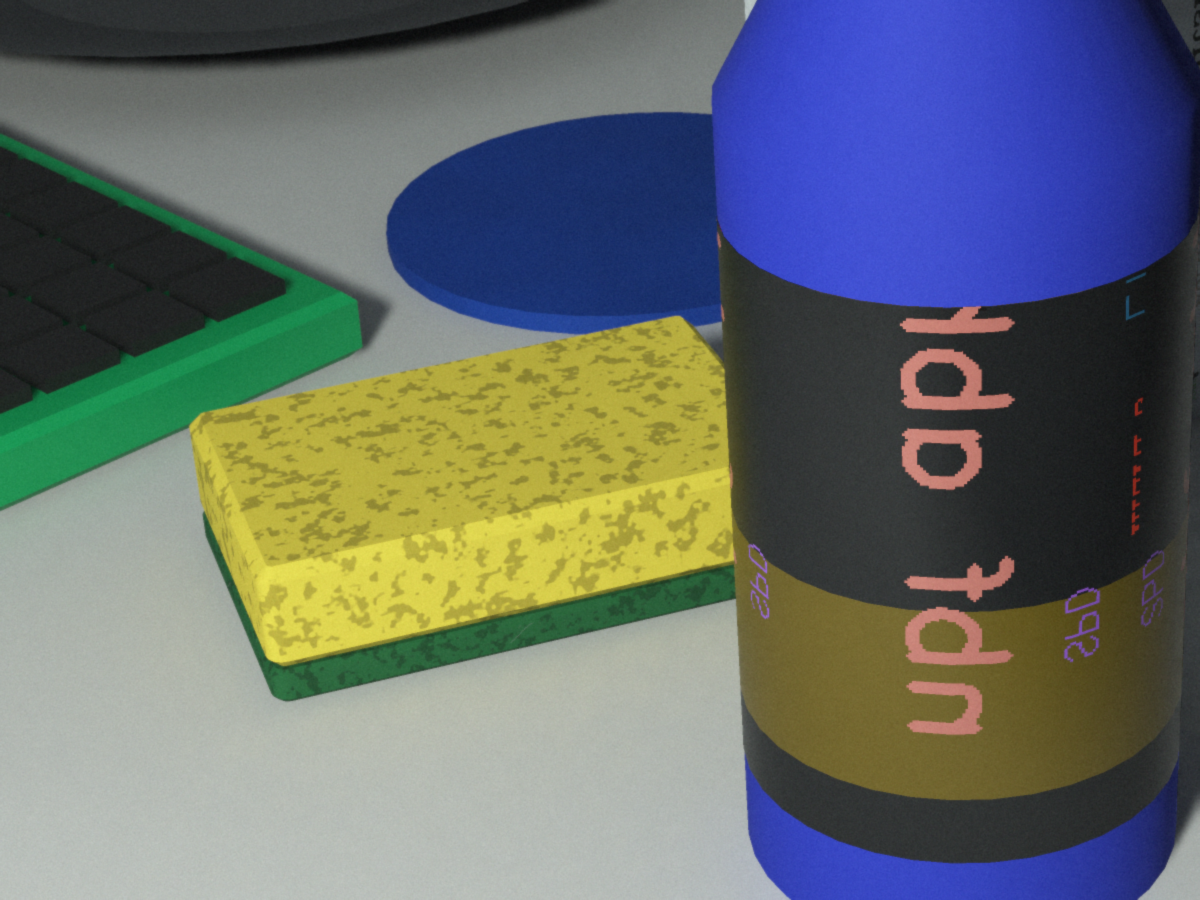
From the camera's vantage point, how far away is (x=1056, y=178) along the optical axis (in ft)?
1.117

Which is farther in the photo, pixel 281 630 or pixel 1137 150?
pixel 281 630

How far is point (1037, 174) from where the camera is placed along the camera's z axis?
339 millimetres

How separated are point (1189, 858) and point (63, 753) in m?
0.171

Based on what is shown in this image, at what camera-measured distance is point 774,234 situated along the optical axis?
1.166 ft

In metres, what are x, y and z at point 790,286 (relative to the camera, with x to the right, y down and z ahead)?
(0.023, -0.020, 0.356)

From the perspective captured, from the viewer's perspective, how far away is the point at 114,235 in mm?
579

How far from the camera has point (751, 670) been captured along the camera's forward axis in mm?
397

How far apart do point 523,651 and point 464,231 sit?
0.510 feet

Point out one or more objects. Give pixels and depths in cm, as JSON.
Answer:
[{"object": "sponge", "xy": [471, 505], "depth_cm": 46.0}]

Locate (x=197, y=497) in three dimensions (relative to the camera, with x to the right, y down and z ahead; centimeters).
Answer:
(-7.2, 0.8, 51.8)

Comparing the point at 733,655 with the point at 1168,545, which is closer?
the point at 1168,545

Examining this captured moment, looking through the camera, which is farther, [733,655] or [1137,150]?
[733,655]

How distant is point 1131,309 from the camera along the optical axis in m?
0.354

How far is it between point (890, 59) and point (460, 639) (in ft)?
0.503

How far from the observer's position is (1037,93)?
340mm

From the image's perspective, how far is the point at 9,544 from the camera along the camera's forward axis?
0.508 m

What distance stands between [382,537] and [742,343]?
0.102 m
